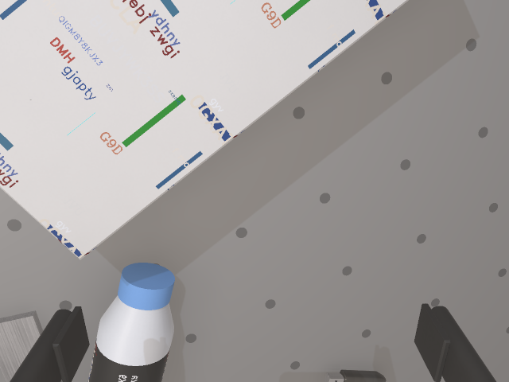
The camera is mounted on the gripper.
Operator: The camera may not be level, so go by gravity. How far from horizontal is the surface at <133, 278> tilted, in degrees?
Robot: 90
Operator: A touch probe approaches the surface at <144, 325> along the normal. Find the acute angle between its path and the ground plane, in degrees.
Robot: 67
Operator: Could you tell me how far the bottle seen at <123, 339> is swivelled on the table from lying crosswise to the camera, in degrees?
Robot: 75
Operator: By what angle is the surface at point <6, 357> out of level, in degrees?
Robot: 0
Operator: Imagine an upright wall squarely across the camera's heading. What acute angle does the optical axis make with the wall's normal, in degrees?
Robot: 69
